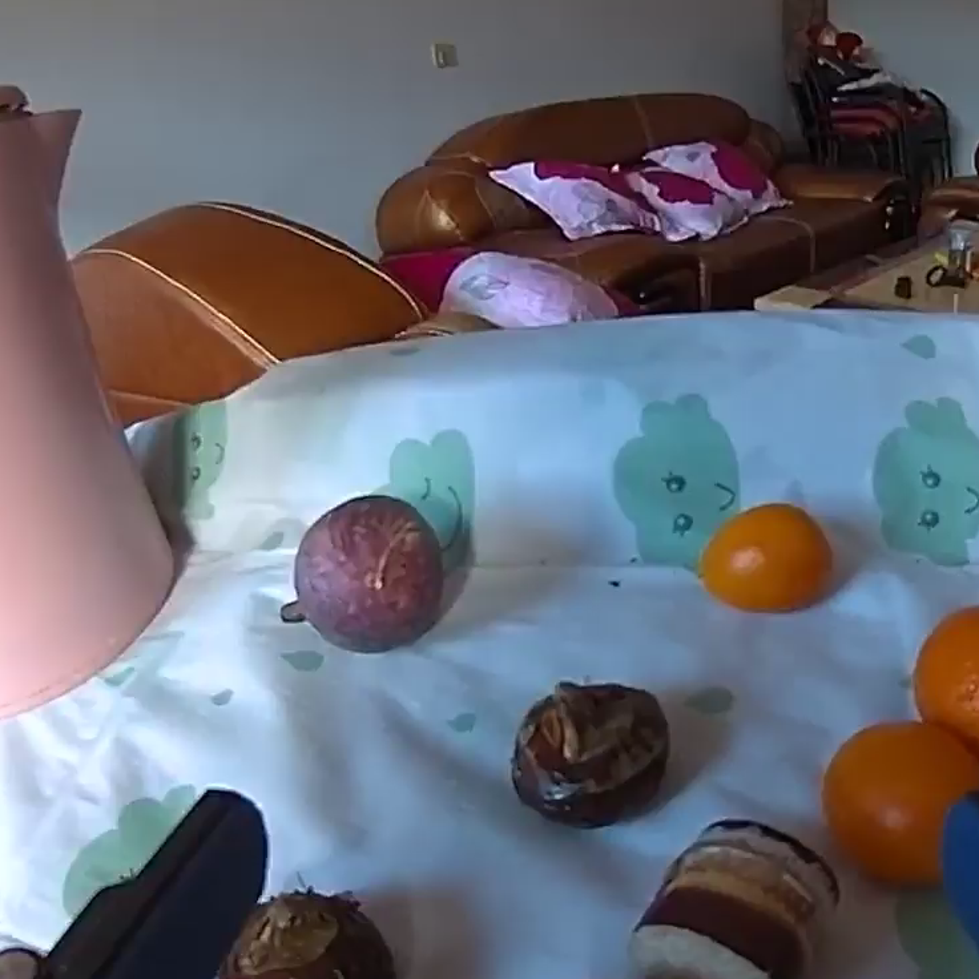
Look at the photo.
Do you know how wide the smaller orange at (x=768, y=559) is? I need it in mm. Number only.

42

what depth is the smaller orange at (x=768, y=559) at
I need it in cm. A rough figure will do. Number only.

25

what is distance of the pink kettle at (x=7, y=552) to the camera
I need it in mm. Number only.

228

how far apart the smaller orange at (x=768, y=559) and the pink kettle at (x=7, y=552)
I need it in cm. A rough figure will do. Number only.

26

